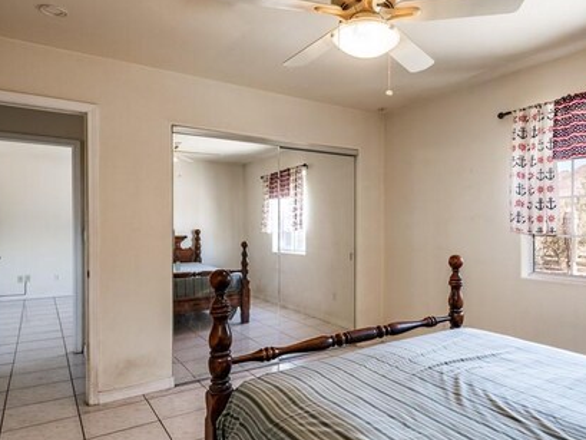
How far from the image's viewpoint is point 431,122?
12.7 ft

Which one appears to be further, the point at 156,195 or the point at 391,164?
the point at 391,164

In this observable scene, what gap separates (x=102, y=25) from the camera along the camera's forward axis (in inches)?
108

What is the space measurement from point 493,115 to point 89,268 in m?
3.32

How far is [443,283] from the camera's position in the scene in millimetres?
3692

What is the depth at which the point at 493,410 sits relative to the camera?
1.17m

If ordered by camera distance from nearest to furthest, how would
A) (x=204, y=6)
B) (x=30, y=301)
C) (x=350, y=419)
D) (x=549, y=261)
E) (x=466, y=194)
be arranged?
(x=350, y=419) → (x=204, y=6) → (x=549, y=261) → (x=466, y=194) → (x=30, y=301)

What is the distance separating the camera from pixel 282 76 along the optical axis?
3455 mm

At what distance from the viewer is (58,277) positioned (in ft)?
25.8

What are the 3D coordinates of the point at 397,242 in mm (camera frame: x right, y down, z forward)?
(1141, 249, 4271)

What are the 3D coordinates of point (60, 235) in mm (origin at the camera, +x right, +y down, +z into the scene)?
(-4016, 308, 7944)

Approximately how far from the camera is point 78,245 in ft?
14.8

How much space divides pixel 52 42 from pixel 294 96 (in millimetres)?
1839

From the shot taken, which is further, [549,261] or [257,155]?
[257,155]

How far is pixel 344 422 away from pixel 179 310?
2.73m

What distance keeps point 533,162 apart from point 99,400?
11.9 feet

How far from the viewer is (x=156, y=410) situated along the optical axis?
2.95m

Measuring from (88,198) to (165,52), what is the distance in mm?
1167

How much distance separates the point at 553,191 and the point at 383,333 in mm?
1795

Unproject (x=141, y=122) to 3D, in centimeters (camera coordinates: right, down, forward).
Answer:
(-112, -73, 336)

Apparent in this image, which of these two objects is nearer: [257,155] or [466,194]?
[466,194]

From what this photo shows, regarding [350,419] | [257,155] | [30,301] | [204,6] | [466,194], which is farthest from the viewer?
[30,301]

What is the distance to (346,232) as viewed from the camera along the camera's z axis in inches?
174
